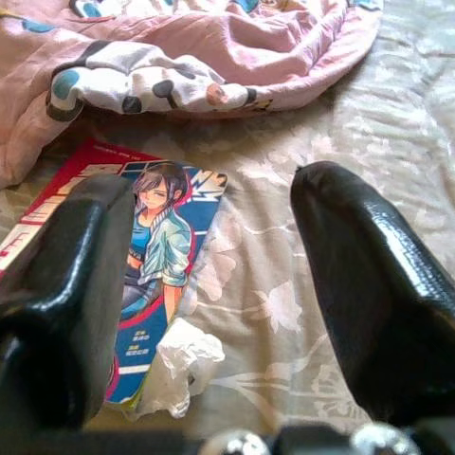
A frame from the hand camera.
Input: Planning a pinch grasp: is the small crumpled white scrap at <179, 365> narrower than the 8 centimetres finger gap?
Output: Yes
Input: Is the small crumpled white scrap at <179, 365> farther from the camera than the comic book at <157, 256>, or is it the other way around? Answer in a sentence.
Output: Of the small crumpled white scrap at <179, 365> and the comic book at <157, 256>, the one with the larger depth is the comic book.
